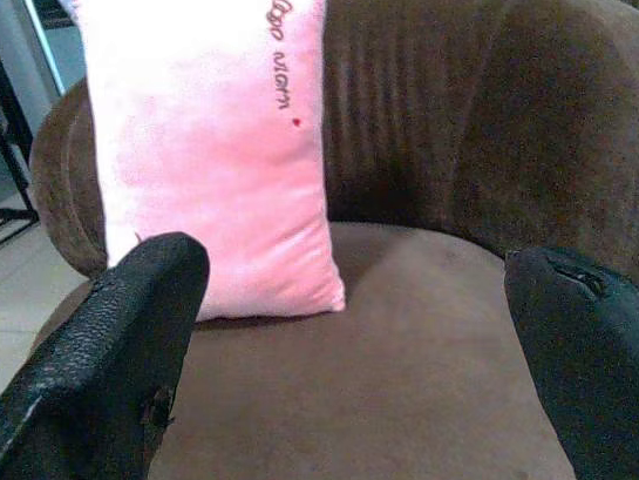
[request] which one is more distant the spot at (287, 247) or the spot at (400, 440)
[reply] The spot at (287, 247) lies farther out.
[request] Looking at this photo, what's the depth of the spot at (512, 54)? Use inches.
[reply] The spot at (512, 54) sits about 23.2 inches away.
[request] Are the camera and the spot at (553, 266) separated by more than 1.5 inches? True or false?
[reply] True.
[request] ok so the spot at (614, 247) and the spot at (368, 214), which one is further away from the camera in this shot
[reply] That's the spot at (368, 214).
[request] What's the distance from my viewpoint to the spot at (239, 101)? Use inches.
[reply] I'd say 18.7 inches.
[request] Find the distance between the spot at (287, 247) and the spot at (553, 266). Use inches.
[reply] Around 16.9 inches.
